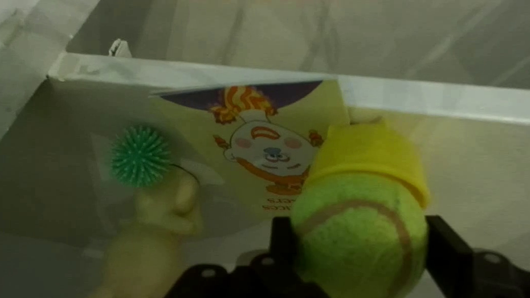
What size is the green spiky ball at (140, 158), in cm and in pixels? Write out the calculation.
Real span ≈ 3.8 cm
Opposite edges: (140, 126), (140, 187)
Span in pixels = 187 - 126 = 61 px
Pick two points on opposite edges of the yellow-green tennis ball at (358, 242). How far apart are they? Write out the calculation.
Real span ≈ 5.2 cm
Opposite edges: (298, 248), (426, 236)
Span in pixels = √((426 - 298)² + (248 - 236)²) = 129 px
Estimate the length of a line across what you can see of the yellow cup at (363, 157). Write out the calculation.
Real span ≈ 4.9 cm
Opposite edges: (319, 150), (422, 167)
Span in pixels = √((422 - 319)² + (167 - 150)²) = 104 px
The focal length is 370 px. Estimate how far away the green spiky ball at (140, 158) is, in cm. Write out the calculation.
Distance = focal length · real span / span in pixels = 370 · 3.8 / 61 = 23.0 cm
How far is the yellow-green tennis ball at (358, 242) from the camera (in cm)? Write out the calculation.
Distance = focal length · real span / span in pixels = 370 · 5.2 / 129 = 14.9 cm
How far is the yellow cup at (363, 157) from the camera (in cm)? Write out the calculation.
Distance = focal length · real span / span in pixels = 370 · 4.9 / 104 = 17.4 cm
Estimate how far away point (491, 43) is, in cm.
42.3
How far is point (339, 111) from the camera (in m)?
0.178
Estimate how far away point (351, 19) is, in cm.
44.3
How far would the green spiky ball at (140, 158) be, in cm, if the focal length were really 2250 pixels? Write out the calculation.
Distance = focal length · real span / span in pixels = 2250 · 3.8 / 61 = 140.2 cm
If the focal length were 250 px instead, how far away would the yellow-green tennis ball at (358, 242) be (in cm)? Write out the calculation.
Distance = focal length · real span / span in pixels = 250 · 5.2 / 129 = 10.1 cm
